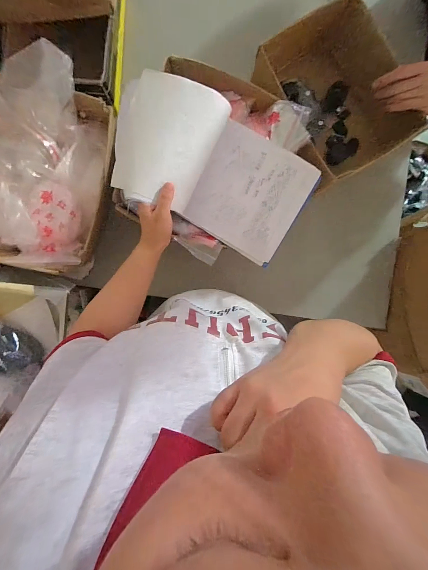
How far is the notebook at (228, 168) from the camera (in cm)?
47.2
